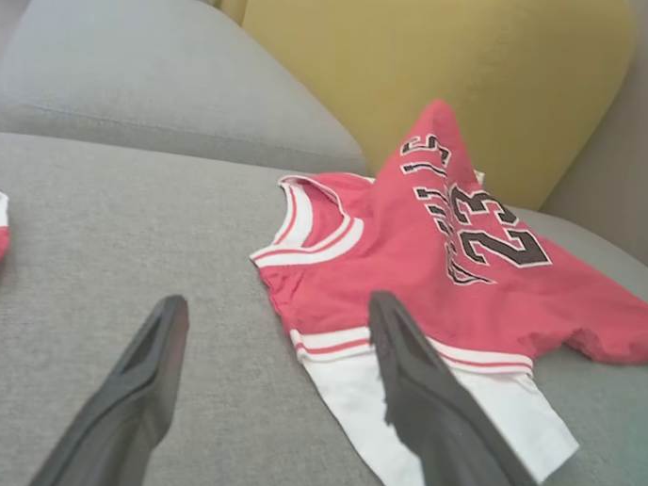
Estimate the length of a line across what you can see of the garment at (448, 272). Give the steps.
Real size ≈ 23.6 cm
Edges: (379, 173), (574, 450)
Apparent size = √((574 - 379)² + (450 - 173)²) = 339 px
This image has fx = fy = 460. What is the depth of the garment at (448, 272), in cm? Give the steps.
Distance from the camera = focal length · real size / apparent size = 460 · 23.6 / 339 = 32.0 cm
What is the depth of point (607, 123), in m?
0.754
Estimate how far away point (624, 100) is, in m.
0.731
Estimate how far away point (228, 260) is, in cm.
30.0
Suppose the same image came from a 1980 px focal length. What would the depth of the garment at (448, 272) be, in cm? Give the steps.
Distance from the camera = focal length · real size / apparent size = 1980 · 23.6 / 339 = 137.8 cm
